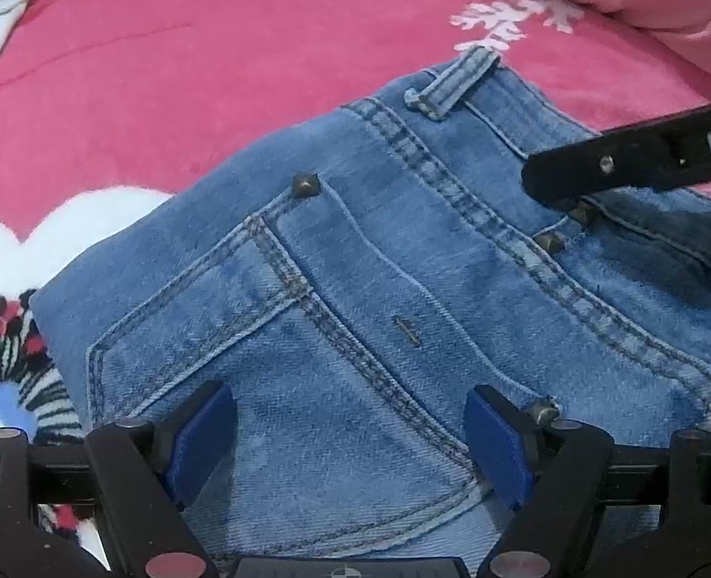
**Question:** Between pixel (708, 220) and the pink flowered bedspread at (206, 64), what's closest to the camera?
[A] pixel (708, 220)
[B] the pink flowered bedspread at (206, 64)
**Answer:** A

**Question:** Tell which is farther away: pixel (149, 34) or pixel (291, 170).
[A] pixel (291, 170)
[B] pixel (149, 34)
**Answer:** B

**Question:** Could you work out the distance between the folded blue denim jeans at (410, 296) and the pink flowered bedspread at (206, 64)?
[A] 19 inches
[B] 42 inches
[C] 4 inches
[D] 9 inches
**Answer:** D

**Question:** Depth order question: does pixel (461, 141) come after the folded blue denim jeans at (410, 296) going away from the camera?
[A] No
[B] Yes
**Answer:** B

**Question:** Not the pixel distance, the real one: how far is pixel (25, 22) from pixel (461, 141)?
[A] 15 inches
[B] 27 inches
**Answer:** A

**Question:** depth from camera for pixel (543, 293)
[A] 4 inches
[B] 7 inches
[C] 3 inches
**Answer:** B

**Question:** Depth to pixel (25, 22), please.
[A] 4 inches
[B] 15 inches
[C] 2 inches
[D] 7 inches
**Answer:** B

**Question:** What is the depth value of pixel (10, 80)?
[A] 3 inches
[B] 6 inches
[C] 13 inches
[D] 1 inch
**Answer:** C

